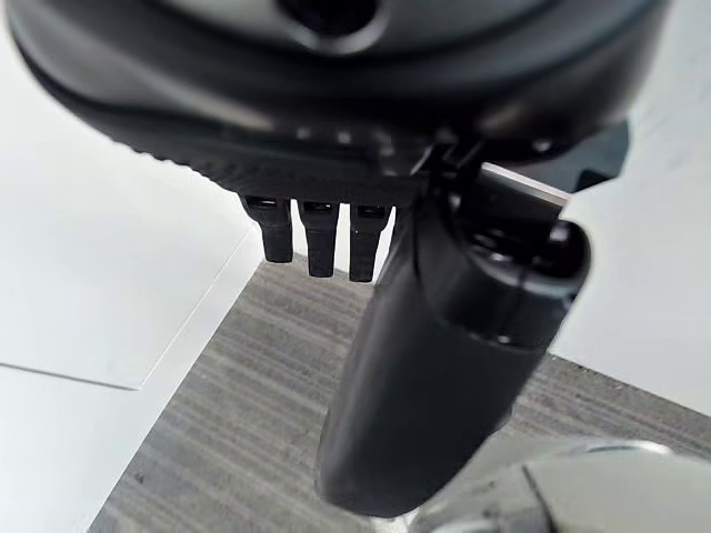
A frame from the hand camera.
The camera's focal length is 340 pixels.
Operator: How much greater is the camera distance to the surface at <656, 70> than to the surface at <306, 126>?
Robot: 121 mm
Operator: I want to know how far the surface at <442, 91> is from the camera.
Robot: 43 mm
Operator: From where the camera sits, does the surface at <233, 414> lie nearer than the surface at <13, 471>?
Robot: no
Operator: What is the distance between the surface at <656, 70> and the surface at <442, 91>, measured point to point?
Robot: 202 mm
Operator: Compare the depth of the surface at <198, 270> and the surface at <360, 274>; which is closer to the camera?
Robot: the surface at <360, 274>
